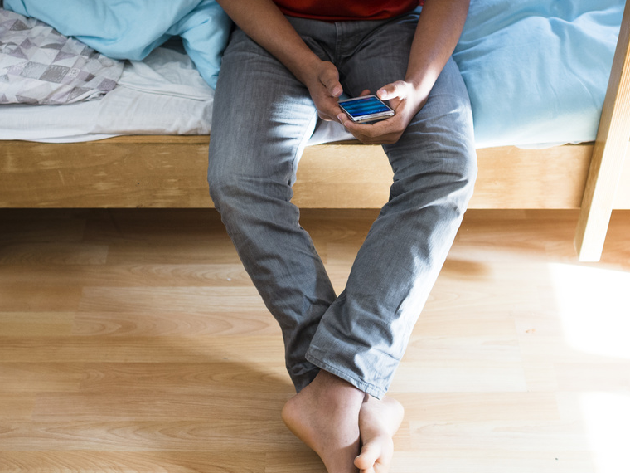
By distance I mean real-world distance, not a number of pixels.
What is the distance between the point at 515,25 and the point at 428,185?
0.46 meters

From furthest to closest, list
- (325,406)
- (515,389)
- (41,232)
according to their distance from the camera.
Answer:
(41,232) → (515,389) → (325,406)

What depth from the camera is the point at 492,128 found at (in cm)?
140

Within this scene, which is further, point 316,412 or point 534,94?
point 534,94

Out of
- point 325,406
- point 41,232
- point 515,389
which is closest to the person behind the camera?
point 325,406

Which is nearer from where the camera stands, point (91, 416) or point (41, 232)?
point (91, 416)

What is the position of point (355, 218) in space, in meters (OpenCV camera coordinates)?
(0.09, -0.04, 1.74)

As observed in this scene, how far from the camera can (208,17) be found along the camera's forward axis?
1475mm

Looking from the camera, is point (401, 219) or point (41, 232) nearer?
point (401, 219)

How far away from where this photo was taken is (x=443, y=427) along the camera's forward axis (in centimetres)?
132

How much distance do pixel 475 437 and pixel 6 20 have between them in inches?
46.0

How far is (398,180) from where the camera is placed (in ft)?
4.32

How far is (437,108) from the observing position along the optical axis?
1336mm

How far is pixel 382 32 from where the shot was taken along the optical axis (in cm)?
145

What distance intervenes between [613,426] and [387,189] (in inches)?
22.6

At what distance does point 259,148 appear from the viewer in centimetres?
128

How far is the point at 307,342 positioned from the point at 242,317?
0.32m

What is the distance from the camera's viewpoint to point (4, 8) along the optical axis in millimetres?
1558

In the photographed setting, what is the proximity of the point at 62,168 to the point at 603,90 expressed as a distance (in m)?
1.01

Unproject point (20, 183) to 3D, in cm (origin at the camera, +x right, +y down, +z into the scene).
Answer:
(-57, -10, 150)

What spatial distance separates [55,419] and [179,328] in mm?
283

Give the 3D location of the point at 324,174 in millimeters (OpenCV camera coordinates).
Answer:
(18, -116, 1469)

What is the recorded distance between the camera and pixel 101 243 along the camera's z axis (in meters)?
1.69
